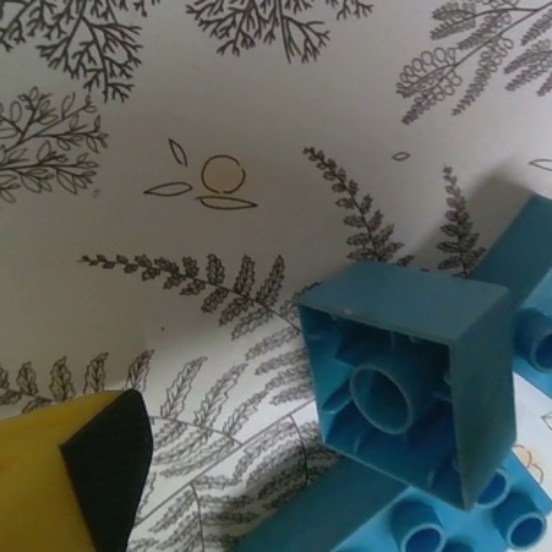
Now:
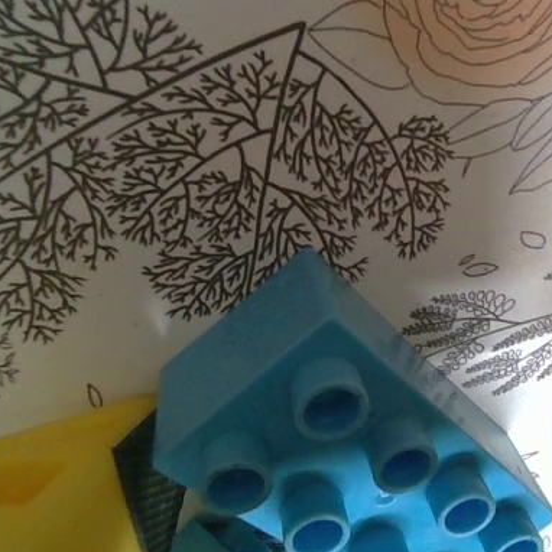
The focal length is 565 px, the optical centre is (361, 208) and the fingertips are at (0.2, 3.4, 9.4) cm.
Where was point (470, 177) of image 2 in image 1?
out of view
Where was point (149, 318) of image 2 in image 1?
[204, 59]
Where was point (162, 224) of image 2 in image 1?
out of view
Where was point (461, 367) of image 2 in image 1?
[498, 68]
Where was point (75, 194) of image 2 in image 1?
out of view
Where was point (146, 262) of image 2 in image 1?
[187, 0]
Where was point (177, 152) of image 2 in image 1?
out of view
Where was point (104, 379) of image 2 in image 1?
[182, 132]
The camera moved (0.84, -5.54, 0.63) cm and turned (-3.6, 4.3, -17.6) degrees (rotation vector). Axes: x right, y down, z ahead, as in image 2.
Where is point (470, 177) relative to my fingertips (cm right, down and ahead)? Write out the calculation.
Same point in image 1: out of view, so can't triangulate
Estimated depth: about 8.8 cm
Right of the camera = (x - centre x) * depth / focal length = (470 - 361) * 8.8 / 565 = 1.7 cm
Down from the camera = (y - centre y) * depth / focal length = (177 - 208) * 8.8 / 565 = -0.5 cm
From the fingertips = (right, down, depth) - fingertips = (1.7, -0.5, 8.8) - (0.2, 3.4, 9.4) = (1.5, -3.9, -0.6) cm
Between the fingers? no
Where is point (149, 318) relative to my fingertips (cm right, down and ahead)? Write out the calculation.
Same point in image 1: (204, 59)
Lens distortion: small
With the camera's turn undone = (204, 59) rotated by (3.6, -4.3, 17.6) degrees = (215, -32)
Shift in y = -32 - 318 = -350 px
Pixels from centre = -32 - 208 = -240 px
Depth = (focal length * move down - pixels from centre * move ahead) / shift = (565 * (-5.54) - (-240) * 0.63) / (-350) = (-3130.1 - (-151.2)) / (-350) = -2978.9 / (-350) = 8.5 cm
Right of the camera = (x - centre x) * depth / focal length = (149 - 361) * 8.5 / 565 = -3.2 cm
Down from the camera = (y - centre y) * depth / focal length = (318 - 208) * 8.5 / 565 = 1.7 cm
From the fingertips = (right, down, depth) - fingertips = (-3.2, 1.7, 8.5) - (0.2, 3.4, 9.4) = (-3.4, -1.7, -0.9) cm
Between the fingers? no
